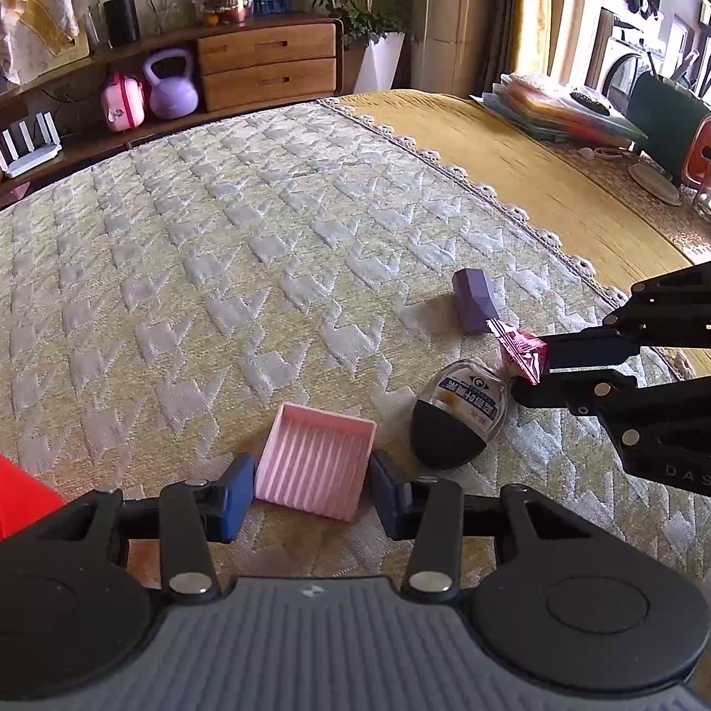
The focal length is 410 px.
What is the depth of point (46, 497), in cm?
14.5
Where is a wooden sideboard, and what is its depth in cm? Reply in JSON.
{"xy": [274, 60], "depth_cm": 115.1}
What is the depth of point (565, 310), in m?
0.220
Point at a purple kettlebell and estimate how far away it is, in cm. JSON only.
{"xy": [174, 97], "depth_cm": 113.6}
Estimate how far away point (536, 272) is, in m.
0.240
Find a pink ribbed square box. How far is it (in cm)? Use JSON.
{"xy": [316, 453], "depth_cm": 16.1}
